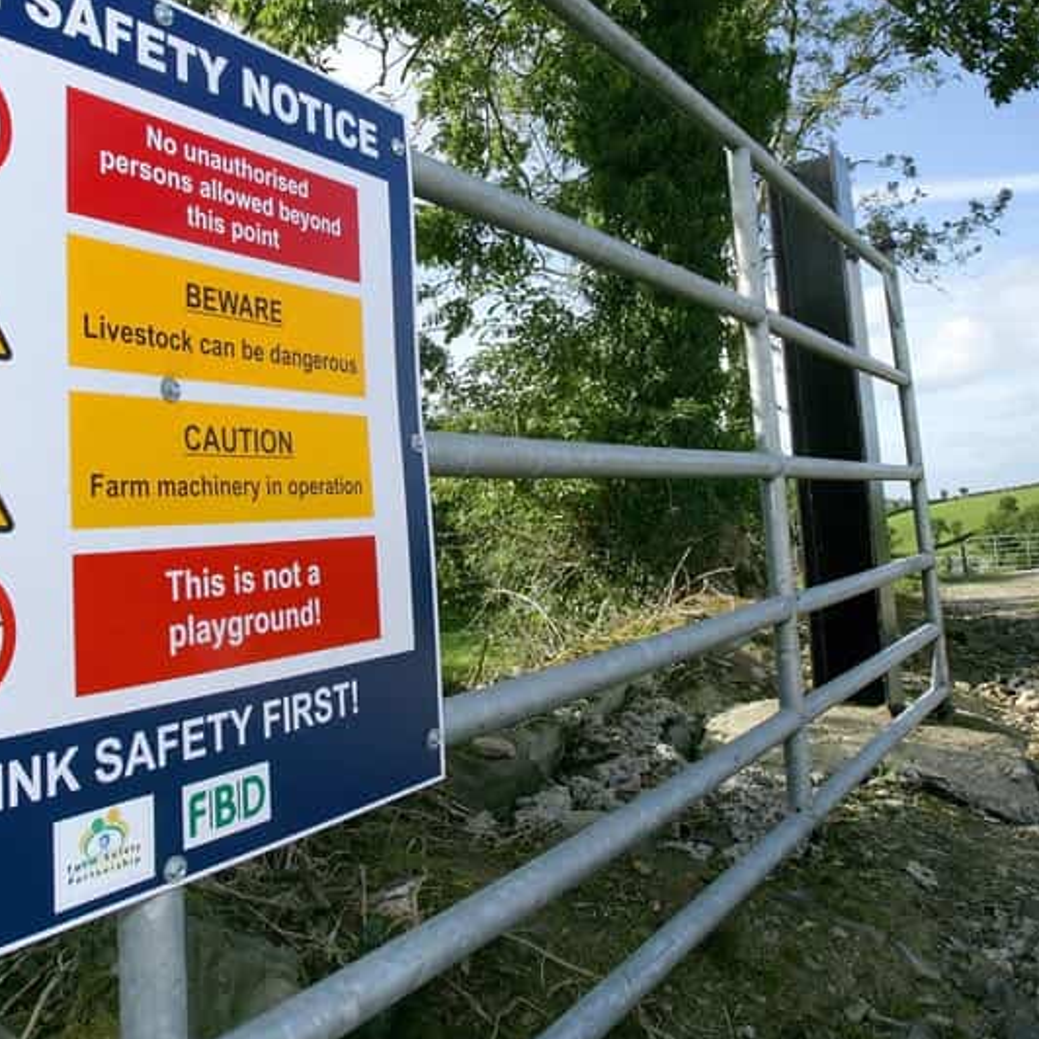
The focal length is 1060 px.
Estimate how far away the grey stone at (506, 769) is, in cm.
268.6
